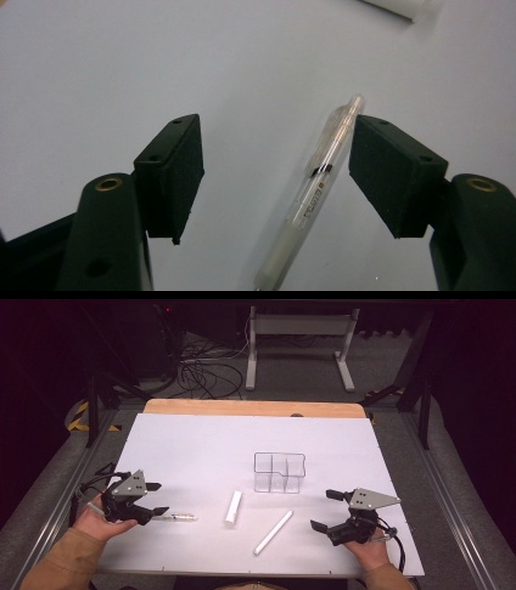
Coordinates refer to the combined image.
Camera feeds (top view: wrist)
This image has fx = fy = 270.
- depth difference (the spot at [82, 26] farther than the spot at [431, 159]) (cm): 18
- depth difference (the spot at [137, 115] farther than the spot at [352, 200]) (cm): 5
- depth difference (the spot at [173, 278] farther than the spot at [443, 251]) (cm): 10
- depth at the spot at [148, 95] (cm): 22
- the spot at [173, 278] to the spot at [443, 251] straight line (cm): 15
